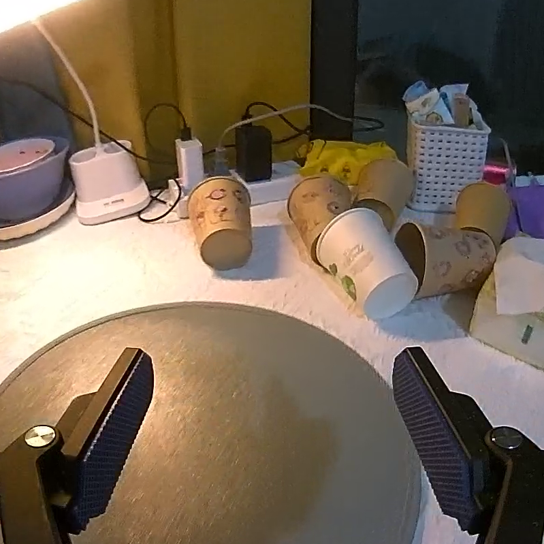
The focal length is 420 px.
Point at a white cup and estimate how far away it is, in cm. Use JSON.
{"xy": [355, 248], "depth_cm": 35.5}
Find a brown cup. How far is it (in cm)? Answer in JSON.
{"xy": [219, 212], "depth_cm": 41.4}
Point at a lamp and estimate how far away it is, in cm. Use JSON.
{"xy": [109, 190], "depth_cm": 54.5}
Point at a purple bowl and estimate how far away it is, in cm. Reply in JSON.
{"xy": [15, 197], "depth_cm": 46.0}
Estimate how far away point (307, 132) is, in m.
0.60
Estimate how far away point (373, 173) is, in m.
0.48
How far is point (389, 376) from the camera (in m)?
0.30
